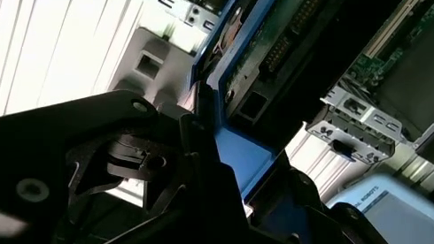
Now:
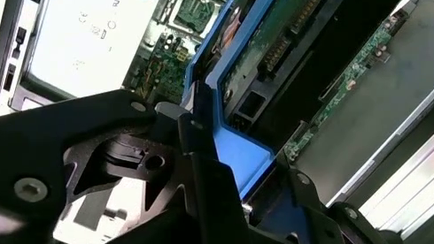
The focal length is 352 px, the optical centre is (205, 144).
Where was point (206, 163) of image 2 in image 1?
on the gripper
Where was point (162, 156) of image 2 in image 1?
moved
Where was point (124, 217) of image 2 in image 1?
hidden
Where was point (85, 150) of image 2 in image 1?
on the gripper
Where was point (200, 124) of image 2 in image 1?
on the gripper
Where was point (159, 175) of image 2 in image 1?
on the gripper
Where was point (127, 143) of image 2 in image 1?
moved
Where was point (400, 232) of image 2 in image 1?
out of view
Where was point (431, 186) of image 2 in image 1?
out of view
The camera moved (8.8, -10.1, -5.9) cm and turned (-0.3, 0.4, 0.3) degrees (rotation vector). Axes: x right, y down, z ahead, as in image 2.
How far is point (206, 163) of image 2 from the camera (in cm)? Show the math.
In image 1: it moves with the camera, so can't triangulate
Depth ≈ 9.7 cm
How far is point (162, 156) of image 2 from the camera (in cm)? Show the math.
In image 1: it moved, so can't triangulate
Depth ≈ 11.1 cm
